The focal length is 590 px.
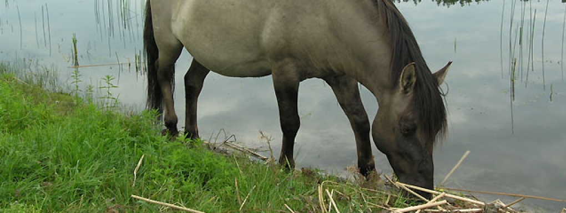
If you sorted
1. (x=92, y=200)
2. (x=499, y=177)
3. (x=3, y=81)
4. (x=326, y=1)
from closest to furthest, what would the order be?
(x=92, y=200) < (x=326, y=1) < (x=499, y=177) < (x=3, y=81)

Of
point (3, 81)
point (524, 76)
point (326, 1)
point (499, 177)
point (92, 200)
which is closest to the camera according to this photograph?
point (92, 200)

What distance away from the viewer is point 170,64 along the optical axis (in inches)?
225

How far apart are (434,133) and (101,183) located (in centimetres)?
210

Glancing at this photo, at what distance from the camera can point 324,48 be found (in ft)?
13.9

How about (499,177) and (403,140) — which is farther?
(499,177)

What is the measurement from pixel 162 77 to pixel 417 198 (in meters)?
2.99

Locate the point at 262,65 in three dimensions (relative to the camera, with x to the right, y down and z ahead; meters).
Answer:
(-0.17, -0.34, 4.79)

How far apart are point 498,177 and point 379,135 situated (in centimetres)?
169

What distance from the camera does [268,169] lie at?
4199 millimetres

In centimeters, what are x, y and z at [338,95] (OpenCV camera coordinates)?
(45, -9, 479)

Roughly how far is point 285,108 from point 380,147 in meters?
0.94

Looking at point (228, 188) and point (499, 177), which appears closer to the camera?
point (228, 188)

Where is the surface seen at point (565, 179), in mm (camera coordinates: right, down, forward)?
(2373, 618, 4961)

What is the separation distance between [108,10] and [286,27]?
7.40 m

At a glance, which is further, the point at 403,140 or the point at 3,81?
the point at 3,81

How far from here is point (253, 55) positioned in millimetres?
4746

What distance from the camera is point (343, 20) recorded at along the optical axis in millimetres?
4109

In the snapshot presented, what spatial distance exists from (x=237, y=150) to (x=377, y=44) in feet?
6.77

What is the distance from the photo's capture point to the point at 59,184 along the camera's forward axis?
3510 millimetres

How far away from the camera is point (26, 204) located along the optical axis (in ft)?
11.0

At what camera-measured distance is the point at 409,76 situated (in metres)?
3.64

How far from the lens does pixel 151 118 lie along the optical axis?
15.2ft
